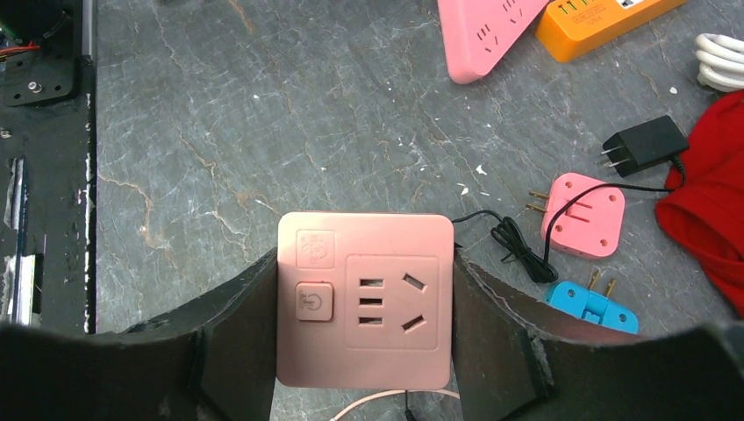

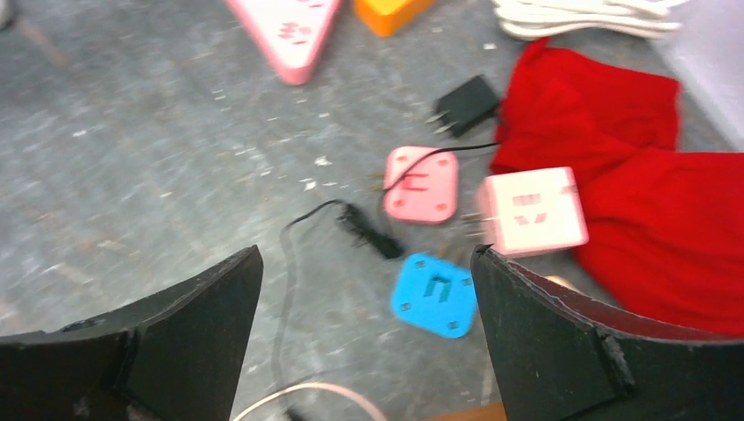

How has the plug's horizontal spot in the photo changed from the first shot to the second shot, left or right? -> left
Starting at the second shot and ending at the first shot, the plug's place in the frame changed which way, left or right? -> right
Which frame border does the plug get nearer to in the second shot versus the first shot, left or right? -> left
